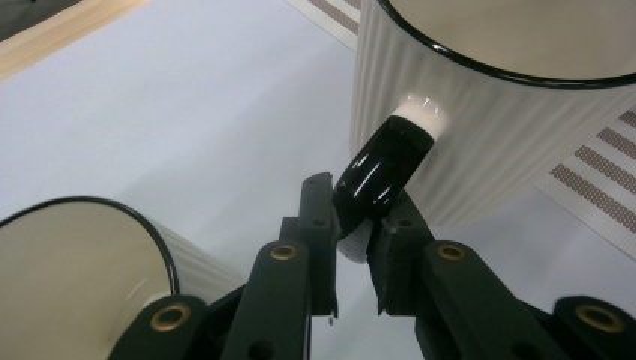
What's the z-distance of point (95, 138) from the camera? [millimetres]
About 254 mm.
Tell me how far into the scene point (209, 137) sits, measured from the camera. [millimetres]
About 243 mm.
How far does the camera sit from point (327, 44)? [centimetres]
About 27.2 cm.
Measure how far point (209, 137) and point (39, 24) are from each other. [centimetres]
About 28.7 cm.
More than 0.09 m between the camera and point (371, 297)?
Yes.
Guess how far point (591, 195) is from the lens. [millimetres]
About 198 mm.
